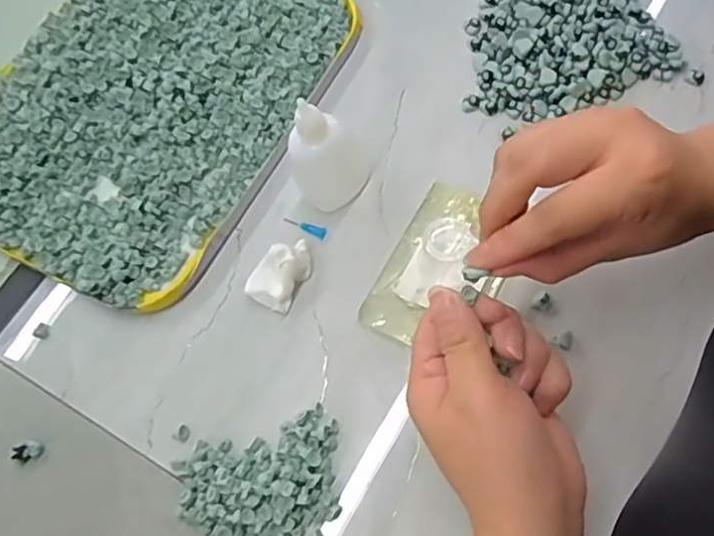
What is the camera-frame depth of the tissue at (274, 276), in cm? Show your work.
Edges: (304, 239), (261, 305)
Actual size across the line of sight ≈ 4.8 cm
Size in pixels = sqrt((304 - 261)^2 + (305 - 239)^2) = 79 px
Focal length ≈ 630 px
Depth = focal length * actual size / size in pixels = 630 * 4.8 / 79 = 38.3 cm
